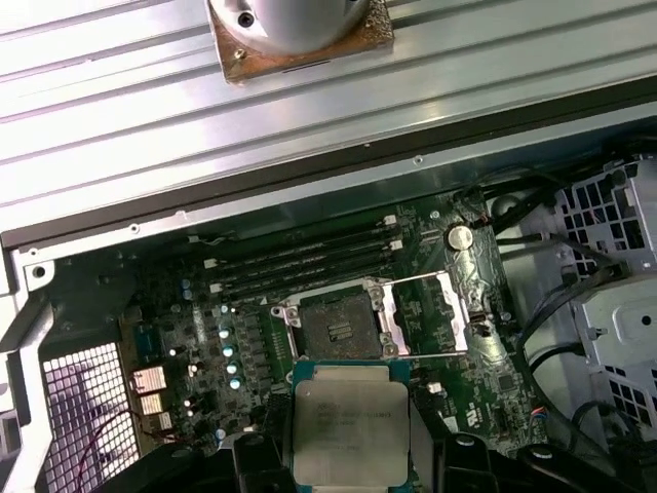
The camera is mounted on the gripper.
[request] How much more remote from the camera is the spot at pixel (30,67) than the spot at pixel (93,283)?
[A] 13.4 cm [B] 9.5 cm [C] 19.0 cm [D] 26.8 cm
[reply] [A]
[request] From where this photo was taken, how far away is the spot at pixel (417,245)?
[A] 103.9 cm [B] 59.2 cm [C] 33.7 cm [D] 19.2 cm
[reply] [C]
[request] 20 cm — is the spot at pixel (335,251) closer than that to the camera?
[A] No [B] Yes
[reply] [A]
[request] Who's farther from the camera here, the spot at pixel (94,69) or the spot at pixel (506,143)?
[A] the spot at pixel (506,143) [B] the spot at pixel (94,69)
[reply] [B]
